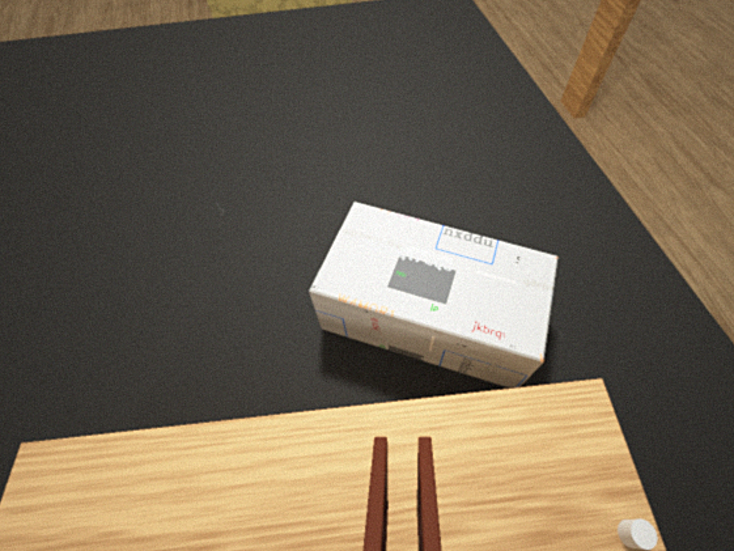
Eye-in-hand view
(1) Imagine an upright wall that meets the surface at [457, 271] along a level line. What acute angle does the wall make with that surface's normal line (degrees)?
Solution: 0 degrees
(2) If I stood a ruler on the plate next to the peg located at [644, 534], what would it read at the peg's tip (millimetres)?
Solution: 8 mm
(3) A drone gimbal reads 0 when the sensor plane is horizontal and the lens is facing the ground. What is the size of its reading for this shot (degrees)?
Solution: 31 degrees
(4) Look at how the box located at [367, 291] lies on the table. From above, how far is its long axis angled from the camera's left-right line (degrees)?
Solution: 20 degrees
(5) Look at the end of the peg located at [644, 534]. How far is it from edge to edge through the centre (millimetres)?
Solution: 7 mm
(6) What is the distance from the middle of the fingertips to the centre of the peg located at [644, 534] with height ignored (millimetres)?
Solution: 70 mm
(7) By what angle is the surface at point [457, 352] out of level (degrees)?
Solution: 90 degrees
